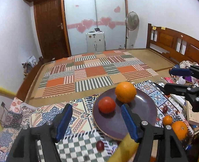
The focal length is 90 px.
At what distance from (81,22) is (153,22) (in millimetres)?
1496

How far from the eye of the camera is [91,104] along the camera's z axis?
29.6cm

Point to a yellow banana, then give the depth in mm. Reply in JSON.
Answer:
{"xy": [123, 152], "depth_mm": 125}

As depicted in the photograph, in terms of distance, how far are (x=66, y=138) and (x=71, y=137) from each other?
17mm

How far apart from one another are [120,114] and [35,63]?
1881 mm

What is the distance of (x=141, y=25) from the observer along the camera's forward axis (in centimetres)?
145.9

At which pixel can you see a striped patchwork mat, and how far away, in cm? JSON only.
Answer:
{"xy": [97, 74], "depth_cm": 79.1}

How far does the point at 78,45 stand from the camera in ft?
6.302

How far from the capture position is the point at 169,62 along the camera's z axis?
1001 millimetres

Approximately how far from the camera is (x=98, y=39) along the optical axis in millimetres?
1592

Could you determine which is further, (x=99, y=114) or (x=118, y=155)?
(x=99, y=114)

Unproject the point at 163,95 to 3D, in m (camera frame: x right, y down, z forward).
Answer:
(0.262, 0.057, 0.290)

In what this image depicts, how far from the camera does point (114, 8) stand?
157.3 centimetres

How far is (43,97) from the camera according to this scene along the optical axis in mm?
587

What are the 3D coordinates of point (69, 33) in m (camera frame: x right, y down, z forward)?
(-0.658, -1.070, 1.716)

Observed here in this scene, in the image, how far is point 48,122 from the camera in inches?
2.69

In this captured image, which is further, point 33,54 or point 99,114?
point 33,54

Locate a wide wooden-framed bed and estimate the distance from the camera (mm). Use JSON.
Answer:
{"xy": [140, 57], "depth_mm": 1106}

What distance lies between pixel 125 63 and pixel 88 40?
3.337 feet
